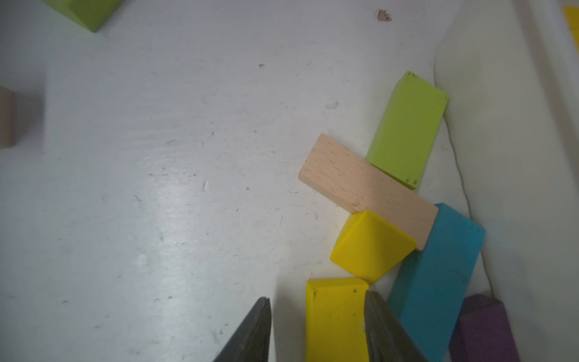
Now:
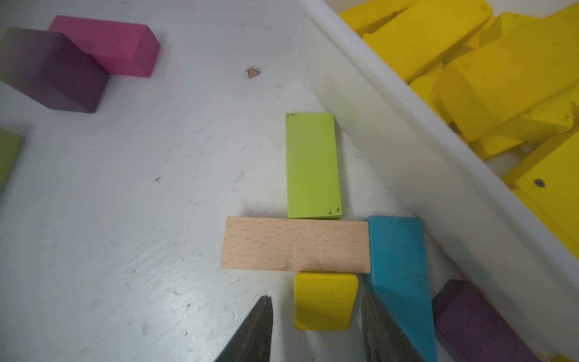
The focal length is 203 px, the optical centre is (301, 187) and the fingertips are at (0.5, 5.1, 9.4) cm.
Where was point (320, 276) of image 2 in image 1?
[389, 224]
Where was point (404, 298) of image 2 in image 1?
[443, 284]
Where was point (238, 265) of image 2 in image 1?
[314, 179]
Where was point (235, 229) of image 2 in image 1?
[324, 147]
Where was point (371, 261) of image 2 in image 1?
[427, 241]
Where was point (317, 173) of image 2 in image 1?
[412, 138]
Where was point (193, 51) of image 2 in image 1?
out of view
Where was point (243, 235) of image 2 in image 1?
[328, 156]
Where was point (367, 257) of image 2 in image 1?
[425, 236]
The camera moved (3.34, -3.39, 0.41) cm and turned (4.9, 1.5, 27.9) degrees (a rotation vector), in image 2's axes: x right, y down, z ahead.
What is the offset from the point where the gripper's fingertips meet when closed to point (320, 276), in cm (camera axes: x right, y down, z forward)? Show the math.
Same point in image 1: (389, 224)
Lens distortion: small
Without the rotation = (389, 224) rotated by (-4.9, -1.5, -27.9) degrees = (395, 196)
Parallax in y = 196 - 276 = -80 px
Pixels from centre = 196 - 187 = 9 px
Depth = (focal length · move down - pixels from centre · move ahead) / parallax = (203 · (-3.39) - 9 · 0.41) / (-80) = (-688.17 - 3.69) / (-80) = -691.86 / (-80) = 8.6 cm
Right of the camera ≈ 0.8 cm
Down from the camera ≈ 3.5 cm
Offset = (right, down, depth) - fingertips = (0.8, 3.5, 8.6) - (0.5, 5.1, 9.4) = (0.3, -1.6, -0.8) cm
Would the fingertips close on that exact spot? maybe
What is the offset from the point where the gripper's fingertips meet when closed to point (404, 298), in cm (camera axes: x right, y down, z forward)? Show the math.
Same point in image 1: (443, 284)
Lens distortion: small
Without the rotation = (443, 284) rotated by (-4.9, -1.5, -27.9) degrees = (472, 224)
Parallax in y = 224 - 298 = -74 px
Pixels from centre = 224 - 187 = 37 px
Depth = (focal length · move down - pixels from centre · move ahead) / parallax = (203 · (-3.39) - 37 · 0.41) / (-74) = (-688.17 - 15.17) / (-74) = -703.34 / (-74) = 9.5 cm
Right of the camera ≈ 4.8 cm
Down from the camera ≈ 4.8 cm
Offset = (right, down, depth) - fingertips = (4.8, 4.8, 9.5) - (0.5, 5.1, 9.4) = (4.3, -0.3, 0.1) cm
Would the fingertips close on that exact spot? maybe
